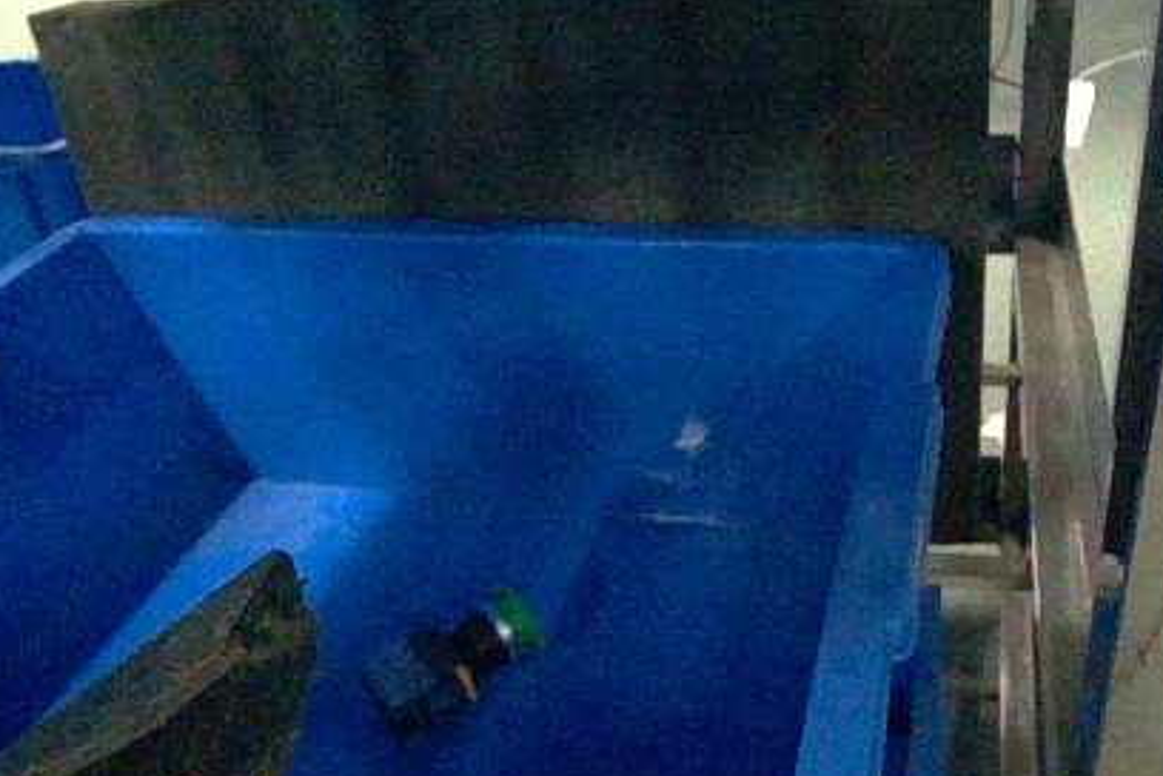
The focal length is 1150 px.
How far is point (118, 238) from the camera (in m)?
0.610
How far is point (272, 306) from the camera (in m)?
0.602
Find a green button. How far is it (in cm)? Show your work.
Location: (454, 657)
Edges: (378, 703), (530, 619)
Apparent size = √((530 − 378)² + (703 − 619)²) = 174 px
Physical size ≈ 7.3 cm
Depth = focal length × physical size ÷ apparent size = 1150 × 7.3 ÷ 174 = 48.2 cm
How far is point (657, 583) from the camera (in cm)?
56.2
